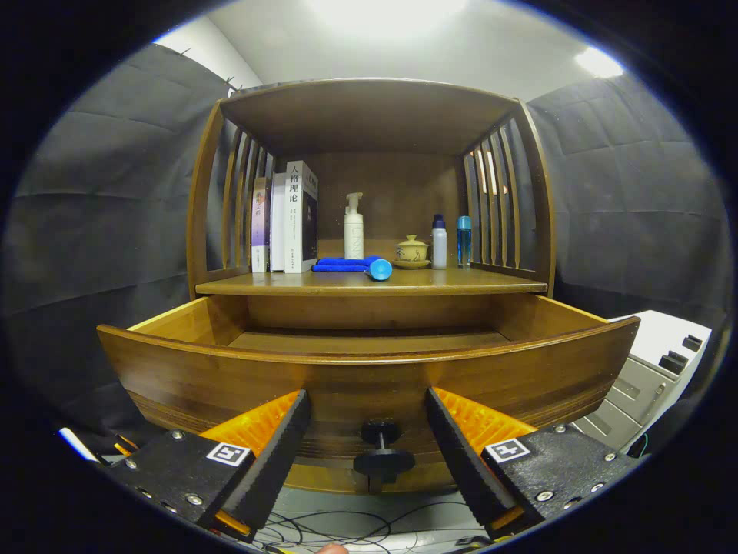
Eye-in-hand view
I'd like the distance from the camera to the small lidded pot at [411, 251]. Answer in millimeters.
536 millimeters

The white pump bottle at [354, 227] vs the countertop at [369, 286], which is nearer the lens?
the countertop

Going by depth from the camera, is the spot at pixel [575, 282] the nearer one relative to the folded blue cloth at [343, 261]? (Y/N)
N

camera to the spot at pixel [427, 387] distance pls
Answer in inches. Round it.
5 inches

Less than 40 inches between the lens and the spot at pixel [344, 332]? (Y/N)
Y

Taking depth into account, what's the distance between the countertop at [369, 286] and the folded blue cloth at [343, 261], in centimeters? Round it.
20 centimeters

